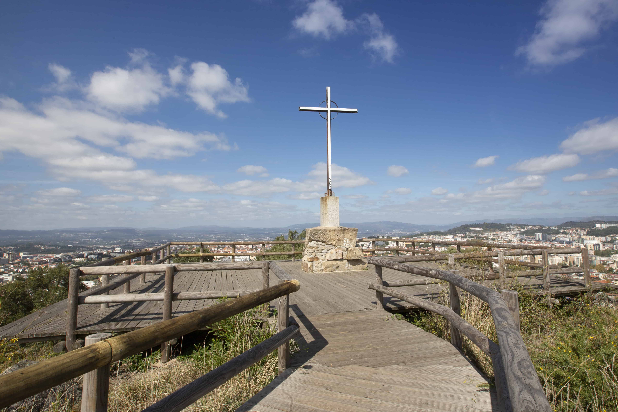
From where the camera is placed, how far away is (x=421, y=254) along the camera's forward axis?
38.5 feet

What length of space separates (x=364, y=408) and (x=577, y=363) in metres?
2.14

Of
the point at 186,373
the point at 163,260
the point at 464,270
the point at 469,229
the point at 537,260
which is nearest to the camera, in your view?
the point at 186,373

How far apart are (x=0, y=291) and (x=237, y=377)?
16.8ft

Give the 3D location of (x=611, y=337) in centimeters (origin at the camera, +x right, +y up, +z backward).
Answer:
(333, -145, -374)

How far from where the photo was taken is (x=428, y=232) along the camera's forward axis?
38.5 meters

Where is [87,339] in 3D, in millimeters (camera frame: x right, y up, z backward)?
(-1439, -871, -2394)

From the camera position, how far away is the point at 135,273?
4.91m

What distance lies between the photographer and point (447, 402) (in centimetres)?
266

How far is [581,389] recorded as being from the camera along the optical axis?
2811 mm

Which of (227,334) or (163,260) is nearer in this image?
(227,334)

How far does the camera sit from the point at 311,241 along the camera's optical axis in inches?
368

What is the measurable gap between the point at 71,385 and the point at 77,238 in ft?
209

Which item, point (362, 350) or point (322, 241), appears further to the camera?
point (322, 241)

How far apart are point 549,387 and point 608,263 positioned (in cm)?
1459

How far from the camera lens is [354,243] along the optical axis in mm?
9605

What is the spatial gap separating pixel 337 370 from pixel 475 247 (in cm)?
727

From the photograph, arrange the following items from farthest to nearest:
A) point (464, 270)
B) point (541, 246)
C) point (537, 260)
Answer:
point (537, 260)
point (541, 246)
point (464, 270)

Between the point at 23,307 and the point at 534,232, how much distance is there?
100ft

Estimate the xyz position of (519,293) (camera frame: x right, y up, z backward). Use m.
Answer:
(3.93, -1.64, -6.39)

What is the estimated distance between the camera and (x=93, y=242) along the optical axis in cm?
4393

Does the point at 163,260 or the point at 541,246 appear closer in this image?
the point at 541,246

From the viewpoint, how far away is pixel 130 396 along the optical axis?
3.57m
